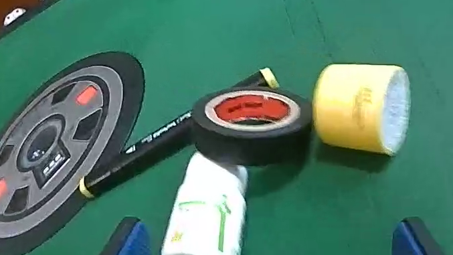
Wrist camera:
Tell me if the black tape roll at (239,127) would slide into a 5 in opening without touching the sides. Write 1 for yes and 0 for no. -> 1
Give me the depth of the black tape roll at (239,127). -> about 19.2 cm
